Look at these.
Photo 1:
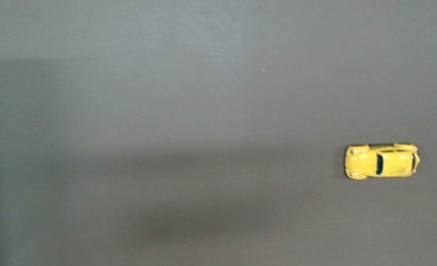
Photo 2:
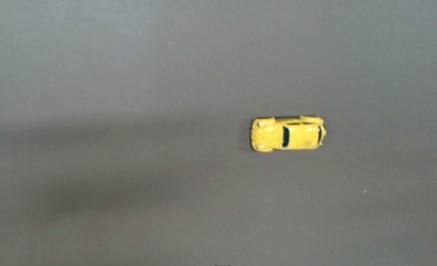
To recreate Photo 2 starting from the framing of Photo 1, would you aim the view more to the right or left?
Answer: right
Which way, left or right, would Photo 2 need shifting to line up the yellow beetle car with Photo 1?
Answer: right
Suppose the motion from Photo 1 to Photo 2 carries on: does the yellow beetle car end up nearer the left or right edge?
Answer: left
